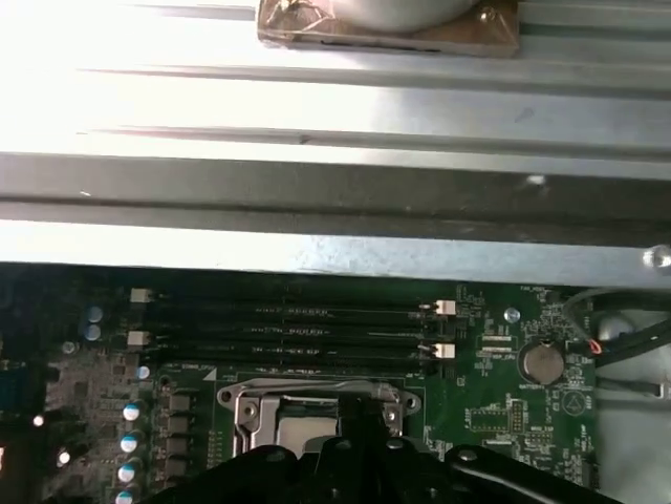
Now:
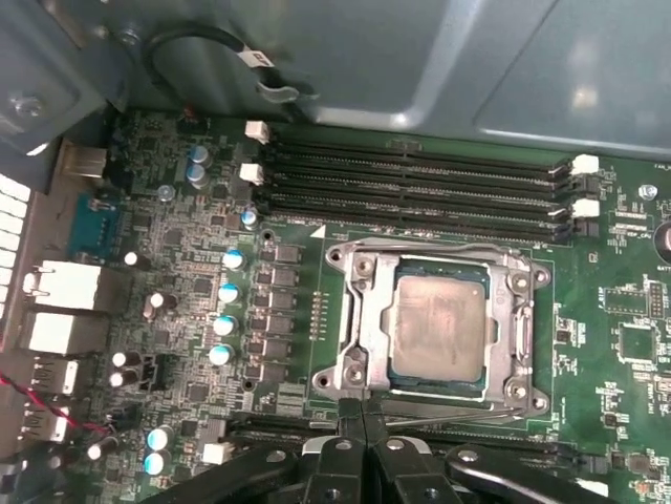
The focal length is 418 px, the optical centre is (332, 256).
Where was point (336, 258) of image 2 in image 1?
[226, 400]
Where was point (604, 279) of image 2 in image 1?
[470, 401]
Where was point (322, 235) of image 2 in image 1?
[214, 378]
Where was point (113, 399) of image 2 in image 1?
out of view
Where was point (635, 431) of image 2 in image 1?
out of view
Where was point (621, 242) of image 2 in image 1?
[487, 364]
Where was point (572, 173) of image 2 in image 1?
[437, 313]
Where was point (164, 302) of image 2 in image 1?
[71, 457]
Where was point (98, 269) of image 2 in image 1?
[0, 450]
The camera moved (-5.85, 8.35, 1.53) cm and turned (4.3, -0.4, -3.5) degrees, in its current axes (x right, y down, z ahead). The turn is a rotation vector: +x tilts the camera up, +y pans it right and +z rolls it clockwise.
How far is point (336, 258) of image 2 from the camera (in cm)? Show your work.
Same point in image 1: (226, 400)
Lens distortion: small
With the camera's turn undone = (226, 400) rotated by (-4.3, 0.4, 3.5) degrees = (216, 429)
Disparity in y = 429 - 258 = 171 px
Pixels from centre = 429 - 256 = 173 px
Depth = (focal length · move down - pixels from centre · move ahead) / disparity = (418 · 8.35 - 173 · 1.53) / 171 = (3490.3 - 264.69) / 171 = 3225.61 / 171 = 18.9 cm
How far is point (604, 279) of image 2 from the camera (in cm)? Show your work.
Same point in image 1: (470, 401)
Lens distortion: small
With the camera's turn undone = (470, 401) rotated by (-4.3, 0.4, 3.5) degrees = (467, 446)
Disparity in y = 446 - 279 = 167 px
Pixels from centre = 446 - 256 = 190 px
Depth = (focal length · move down - pixels from centre · move ahead) / disparity = (418 · 8.35 - 190 · 1.53) / 167 = (3490.3 - 290.7) / 167 = 3199.6 / 167 = 19.2 cm
